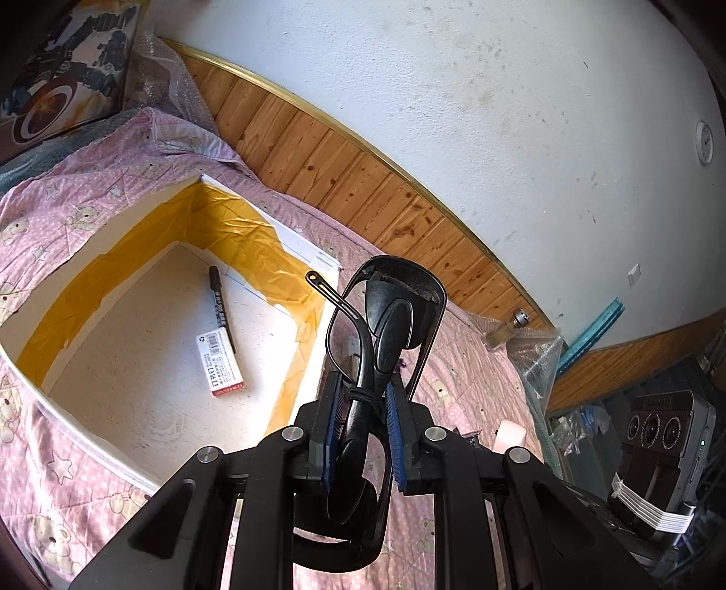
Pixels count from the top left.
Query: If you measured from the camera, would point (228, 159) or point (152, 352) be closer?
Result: point (152, 352)
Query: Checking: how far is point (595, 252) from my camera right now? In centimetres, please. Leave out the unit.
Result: 76.0
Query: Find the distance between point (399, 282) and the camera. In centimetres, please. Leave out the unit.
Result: 13.3
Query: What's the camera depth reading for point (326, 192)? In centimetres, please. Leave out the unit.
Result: 66.0
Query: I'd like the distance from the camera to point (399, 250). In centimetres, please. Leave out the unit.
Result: 77.3
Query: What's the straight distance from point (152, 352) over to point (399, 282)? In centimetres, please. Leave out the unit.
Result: 26.6
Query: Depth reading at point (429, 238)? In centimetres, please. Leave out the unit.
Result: 74.8
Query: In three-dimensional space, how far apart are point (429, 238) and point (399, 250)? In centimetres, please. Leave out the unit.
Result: 9.3
